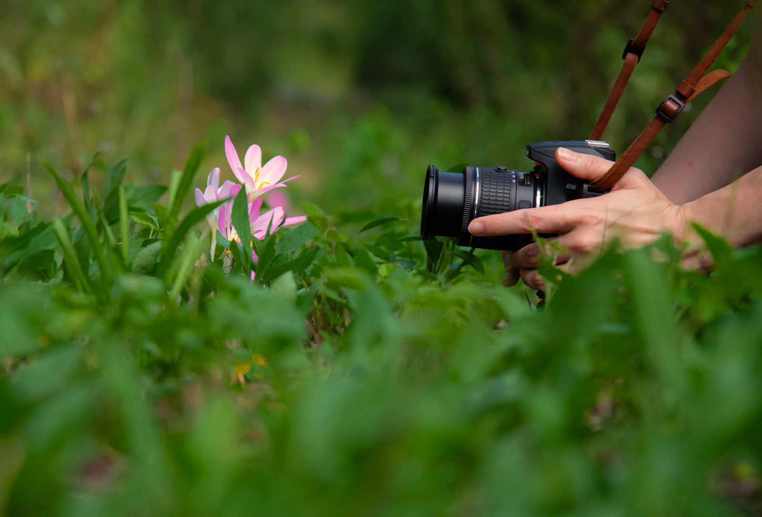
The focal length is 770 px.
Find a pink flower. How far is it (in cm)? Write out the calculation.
Location: (215, 196)
Endpoints: (212, 259), (219, 167)
Span in pixels = √((219 − 212)² + (259 − 167)²) = 92 px
Physical span ≈ 6.9 cm
Depth = focal length × physical span ÷ span in pixels = 770 × 6.9 ÷ 92 = 57.8 cm
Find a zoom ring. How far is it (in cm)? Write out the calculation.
Location: (491, 206)
Endpoints: (487, 167), (493, 249)
Span in pixels = √((493 − 487)² + (249 − 167)²) = 82 px
Physical span ≈ 7.5 cm
Depth = focal length × physical span ÷ span in pixels = 770 × 7.5 ÷ 82 = 70.4 cm
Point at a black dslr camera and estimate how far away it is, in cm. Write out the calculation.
Location: (501, 193)
Endpoints: (421, 221), (614, 155)
Span in pixels = √((614 − 421)² + (221 − 155)²) = 204 px
Physical span ≈ 18.5 cm
Depth = focal length × physical span ÷ span in pixels = 770 × 18.5 ÷ 204 = 69.8 cm
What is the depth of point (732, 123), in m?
0.840
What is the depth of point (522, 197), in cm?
71.2
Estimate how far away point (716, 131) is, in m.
0.844
